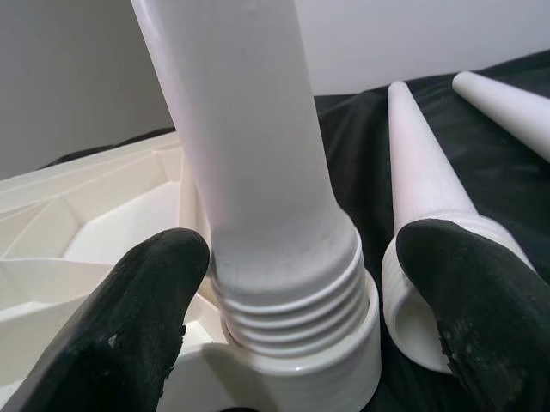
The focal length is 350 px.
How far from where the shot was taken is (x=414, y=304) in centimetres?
9.5

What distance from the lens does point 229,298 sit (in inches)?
3.74

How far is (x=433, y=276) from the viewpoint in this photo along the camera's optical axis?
83 mm

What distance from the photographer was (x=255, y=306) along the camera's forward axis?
0.09 metres

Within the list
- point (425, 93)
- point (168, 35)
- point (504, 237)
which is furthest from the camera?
point (425, 93)

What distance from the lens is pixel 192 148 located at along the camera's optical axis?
8.3 cm

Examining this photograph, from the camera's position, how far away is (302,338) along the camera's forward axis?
92mm

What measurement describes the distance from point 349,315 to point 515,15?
47.6 cm

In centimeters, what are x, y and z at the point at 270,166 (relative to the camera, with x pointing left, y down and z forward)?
(0.1, -0.8, 7.9)

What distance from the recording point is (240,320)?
0.315ft

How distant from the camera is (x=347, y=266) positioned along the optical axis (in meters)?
0.09

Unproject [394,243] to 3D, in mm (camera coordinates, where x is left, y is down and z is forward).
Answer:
(-38, 13, 110)

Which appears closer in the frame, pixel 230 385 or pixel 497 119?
pixel 230 385

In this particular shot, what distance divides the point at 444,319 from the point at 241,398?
0.220ft

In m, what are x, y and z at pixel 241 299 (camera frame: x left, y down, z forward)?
(0.009, 0.026, 0.092)

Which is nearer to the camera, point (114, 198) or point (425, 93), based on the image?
point (114, 198)

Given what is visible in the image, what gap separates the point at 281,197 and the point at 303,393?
55 millimetres

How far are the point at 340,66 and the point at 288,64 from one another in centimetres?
44.5

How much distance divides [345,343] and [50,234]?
0.24 meters

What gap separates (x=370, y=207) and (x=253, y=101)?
0.472ft

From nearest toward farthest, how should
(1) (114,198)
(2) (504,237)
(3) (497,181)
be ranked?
(2) (504,237)
(3) (497,181)
(1) (114,198)

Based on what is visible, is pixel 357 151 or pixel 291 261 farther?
pixel 357 151

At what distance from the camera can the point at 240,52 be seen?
0.229ft
